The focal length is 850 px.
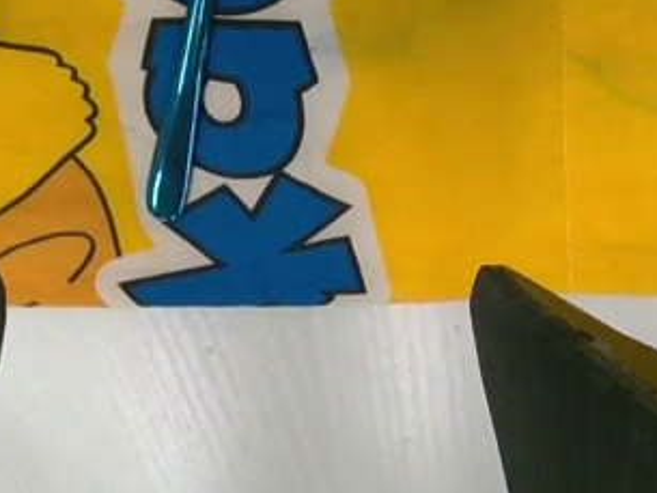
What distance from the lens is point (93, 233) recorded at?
0.24 meters

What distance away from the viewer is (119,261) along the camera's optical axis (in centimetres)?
24.7

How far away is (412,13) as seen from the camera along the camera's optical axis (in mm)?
185

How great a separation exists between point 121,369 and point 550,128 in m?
0.16

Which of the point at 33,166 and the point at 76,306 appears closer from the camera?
the point at 33,166

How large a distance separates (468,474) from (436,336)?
0.06 m

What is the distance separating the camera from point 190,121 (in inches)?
8.34

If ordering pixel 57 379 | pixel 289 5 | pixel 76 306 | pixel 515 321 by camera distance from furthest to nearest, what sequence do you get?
pixel 57 379 → pixel 76 306 → pixel 289 5 → pixel 515 321

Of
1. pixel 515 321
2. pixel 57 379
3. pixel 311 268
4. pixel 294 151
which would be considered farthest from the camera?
pixel 57 379

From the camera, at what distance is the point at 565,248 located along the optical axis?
0.22m

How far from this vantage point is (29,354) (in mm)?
283

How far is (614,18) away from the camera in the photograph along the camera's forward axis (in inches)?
7.08

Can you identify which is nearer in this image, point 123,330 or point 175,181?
point 175,181

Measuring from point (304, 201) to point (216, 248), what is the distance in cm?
3.2

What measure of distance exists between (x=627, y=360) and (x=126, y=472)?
24.9 cm

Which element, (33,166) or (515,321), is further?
(33,166)

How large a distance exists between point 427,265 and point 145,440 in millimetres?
132

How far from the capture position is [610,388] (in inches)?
3.86

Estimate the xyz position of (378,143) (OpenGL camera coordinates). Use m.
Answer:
(0.012, 0.026, -0.208)

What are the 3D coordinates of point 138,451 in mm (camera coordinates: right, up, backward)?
(-68, -73, -307)

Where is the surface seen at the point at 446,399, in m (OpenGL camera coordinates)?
(0.035, -0.045, -0.264)

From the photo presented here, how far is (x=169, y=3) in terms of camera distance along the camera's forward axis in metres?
0.19

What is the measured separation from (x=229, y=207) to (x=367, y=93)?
2.08 inches
